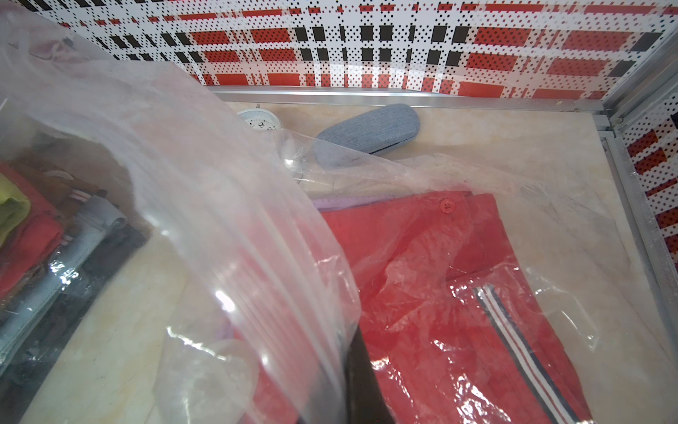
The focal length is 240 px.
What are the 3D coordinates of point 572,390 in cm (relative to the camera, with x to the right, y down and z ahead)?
(18.7, 13.5, 18.9)

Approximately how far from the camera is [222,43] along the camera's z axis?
43.2cm

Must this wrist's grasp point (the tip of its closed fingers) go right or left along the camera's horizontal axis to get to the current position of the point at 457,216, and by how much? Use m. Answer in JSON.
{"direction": "right", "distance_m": 0.129}

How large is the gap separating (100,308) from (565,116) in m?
0.734

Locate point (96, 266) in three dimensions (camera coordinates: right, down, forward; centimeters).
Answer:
(-32.2, 7.1, 31.5)

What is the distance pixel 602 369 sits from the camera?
0.758 ft

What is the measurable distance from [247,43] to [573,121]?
55.5 cm

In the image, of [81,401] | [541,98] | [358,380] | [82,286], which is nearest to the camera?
[358,380]

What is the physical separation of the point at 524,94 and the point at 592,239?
24.6 centimetres

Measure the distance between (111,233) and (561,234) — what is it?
59.2 cm

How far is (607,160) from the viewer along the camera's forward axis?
347mm

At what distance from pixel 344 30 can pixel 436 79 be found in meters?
0.176

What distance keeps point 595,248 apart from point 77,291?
2.123 ft

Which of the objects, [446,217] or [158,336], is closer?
[446,217]

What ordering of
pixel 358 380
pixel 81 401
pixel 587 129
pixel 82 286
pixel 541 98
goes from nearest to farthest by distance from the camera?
pixel 358 380 < pixel 81 401 < pixel 82 286 < pixel 587 129 < pixel 541 98

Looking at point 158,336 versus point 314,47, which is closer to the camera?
point 158,336

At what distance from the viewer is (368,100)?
45.4 centimetres

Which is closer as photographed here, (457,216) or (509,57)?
(457,216)

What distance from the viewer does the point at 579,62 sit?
349 millimetres

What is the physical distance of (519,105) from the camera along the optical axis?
1.344 feet

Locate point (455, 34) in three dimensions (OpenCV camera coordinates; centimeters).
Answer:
(17.6, -24.6, 35.7)

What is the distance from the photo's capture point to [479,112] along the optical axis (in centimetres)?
40.5

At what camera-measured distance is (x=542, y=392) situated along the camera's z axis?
0.187m

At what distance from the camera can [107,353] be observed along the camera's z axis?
0.959 feet

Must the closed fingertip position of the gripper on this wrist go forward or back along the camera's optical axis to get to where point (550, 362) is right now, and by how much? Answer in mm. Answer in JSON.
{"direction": "forward", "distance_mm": 103}

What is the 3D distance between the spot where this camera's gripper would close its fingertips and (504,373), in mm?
184

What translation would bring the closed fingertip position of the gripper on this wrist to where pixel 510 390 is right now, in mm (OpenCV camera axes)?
(137, 85, 94)
